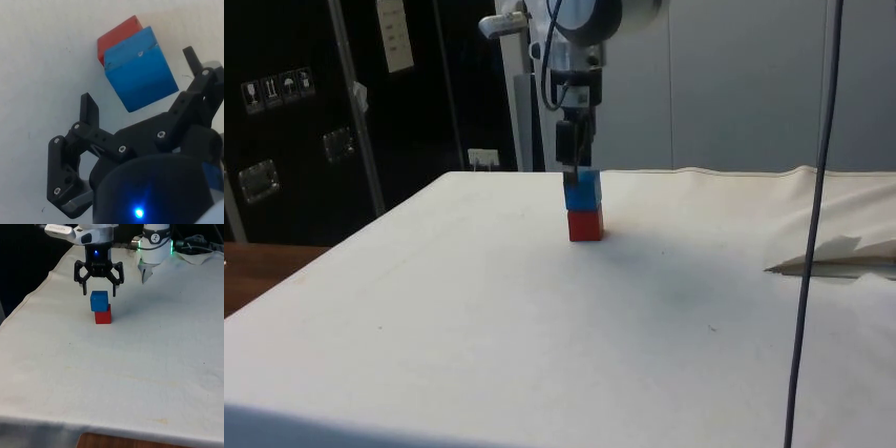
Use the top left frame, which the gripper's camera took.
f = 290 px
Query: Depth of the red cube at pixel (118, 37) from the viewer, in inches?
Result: That's 11.6 in.
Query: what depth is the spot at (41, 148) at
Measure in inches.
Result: I'd say 16.7 in.
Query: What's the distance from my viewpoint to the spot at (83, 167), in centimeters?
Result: Approximately 44.7 cm.
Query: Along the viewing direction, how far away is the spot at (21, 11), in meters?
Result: I'd say 0.307 m.
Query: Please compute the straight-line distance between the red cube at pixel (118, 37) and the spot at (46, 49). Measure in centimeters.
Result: Around 9.1 cm.
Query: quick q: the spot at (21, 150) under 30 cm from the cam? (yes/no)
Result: No
